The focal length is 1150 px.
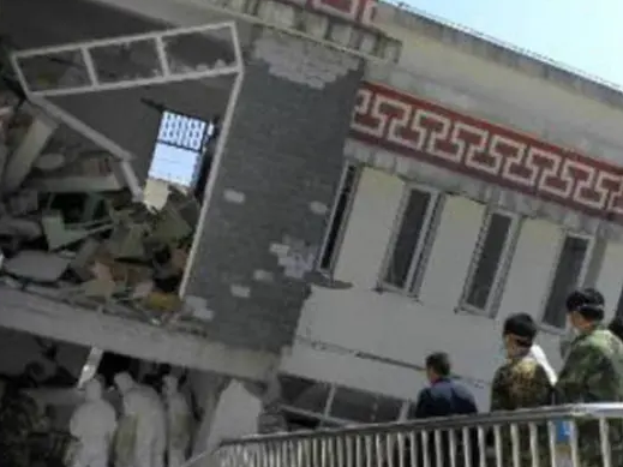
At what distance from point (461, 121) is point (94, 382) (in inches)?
160

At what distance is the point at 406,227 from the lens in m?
10.8

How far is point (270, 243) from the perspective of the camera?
956 cm

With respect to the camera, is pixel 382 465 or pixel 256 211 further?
pixel 256 211

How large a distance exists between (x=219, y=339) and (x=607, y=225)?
4.26 m

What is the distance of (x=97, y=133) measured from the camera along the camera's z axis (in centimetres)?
1010

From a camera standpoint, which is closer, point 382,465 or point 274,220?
point 382,465

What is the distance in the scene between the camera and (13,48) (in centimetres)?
1063

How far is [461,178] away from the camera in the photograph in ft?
35.0

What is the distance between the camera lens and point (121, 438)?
373 inches

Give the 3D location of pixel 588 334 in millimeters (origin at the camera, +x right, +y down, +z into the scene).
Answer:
(1281, 466, 5293)

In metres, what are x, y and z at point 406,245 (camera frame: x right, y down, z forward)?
(0.89, 0.11, 10.86)

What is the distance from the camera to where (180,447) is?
979 centimetres

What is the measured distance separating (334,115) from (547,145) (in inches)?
98.7

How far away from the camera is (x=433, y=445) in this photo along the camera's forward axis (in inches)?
215

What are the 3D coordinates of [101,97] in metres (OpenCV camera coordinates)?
(-2.23, -1.44, 12.30)

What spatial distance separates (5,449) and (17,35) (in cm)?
415

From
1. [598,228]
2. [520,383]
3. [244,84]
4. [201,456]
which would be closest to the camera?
[520,383]

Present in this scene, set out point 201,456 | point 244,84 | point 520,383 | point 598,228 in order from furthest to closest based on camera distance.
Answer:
point 598,228 > point 244,84 > point 201,456 > point 520,383

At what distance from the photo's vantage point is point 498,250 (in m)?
11.2

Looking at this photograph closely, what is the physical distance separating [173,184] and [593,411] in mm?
10120

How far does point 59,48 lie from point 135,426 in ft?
10.3

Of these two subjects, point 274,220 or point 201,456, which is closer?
point 201,456
